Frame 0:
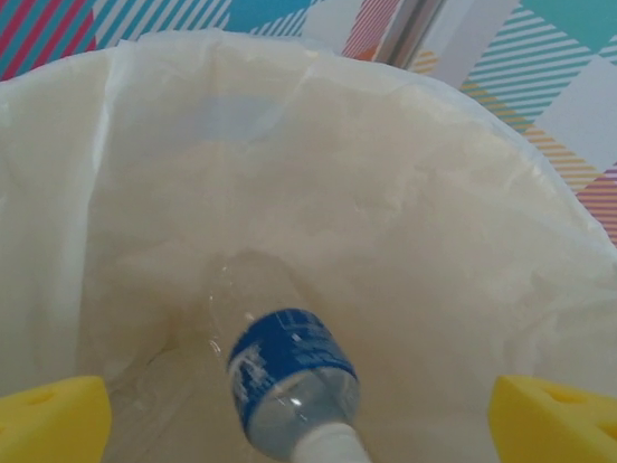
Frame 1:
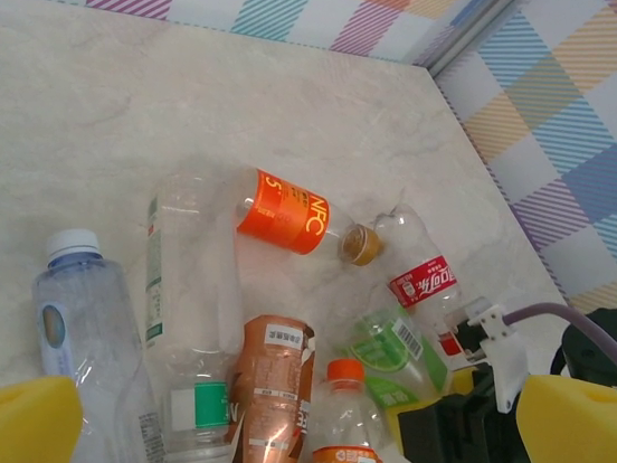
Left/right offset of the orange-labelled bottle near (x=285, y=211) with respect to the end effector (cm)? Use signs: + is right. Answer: -0.8
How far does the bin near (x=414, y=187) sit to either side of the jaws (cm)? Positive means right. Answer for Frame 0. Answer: +6.4
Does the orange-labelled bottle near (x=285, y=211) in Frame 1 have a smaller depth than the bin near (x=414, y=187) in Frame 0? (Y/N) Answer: N.
